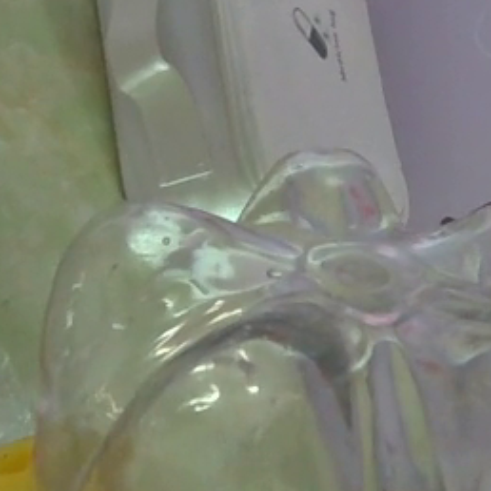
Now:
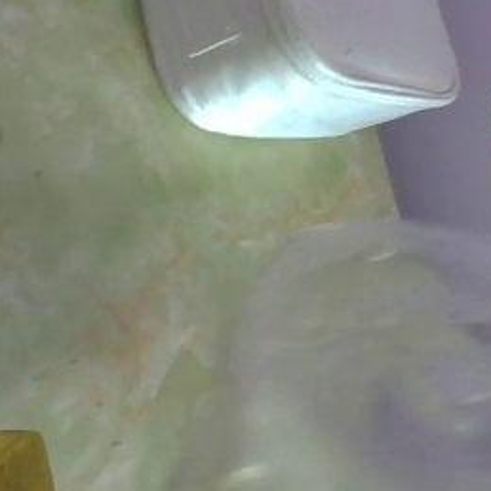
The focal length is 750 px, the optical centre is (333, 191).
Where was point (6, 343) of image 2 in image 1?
out of view
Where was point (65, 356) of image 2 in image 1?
hidden
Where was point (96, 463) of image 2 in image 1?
out of view
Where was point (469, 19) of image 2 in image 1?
[419, 142]
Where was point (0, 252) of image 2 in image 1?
out of view
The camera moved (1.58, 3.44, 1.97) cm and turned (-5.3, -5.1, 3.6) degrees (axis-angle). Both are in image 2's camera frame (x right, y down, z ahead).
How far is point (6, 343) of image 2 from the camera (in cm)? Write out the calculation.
Same point in image 1: out of view, so can't triangulate
Estimated depth: about 29.1 cm
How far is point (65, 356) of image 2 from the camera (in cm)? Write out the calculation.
Same point in image 1: hidden, so can't triangulate
Estimated depth: about 31.2 cm
